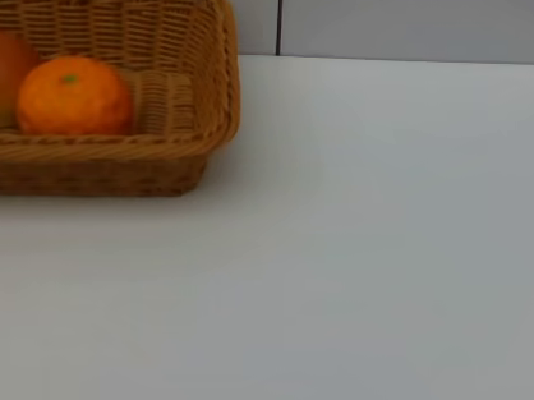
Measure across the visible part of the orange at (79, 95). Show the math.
Physical span ≈ 7.1 cm
Endpoints: (18, 95), (130, 95)
Span in the image = 130 − 18 = 112 px
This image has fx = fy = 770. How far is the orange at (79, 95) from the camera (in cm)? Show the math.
Depth = focal length × physical span ÷ span in the image = 770 × 7.1 ÷ 112 = 48.8 cm
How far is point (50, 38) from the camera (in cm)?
59.5
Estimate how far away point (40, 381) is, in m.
0.434
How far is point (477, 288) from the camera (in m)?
0.508
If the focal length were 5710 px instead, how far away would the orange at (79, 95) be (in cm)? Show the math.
Depth = focal length × physical span ÷ span in the image = 5710 × 7.1 ÷ 112 = 362.0 cm
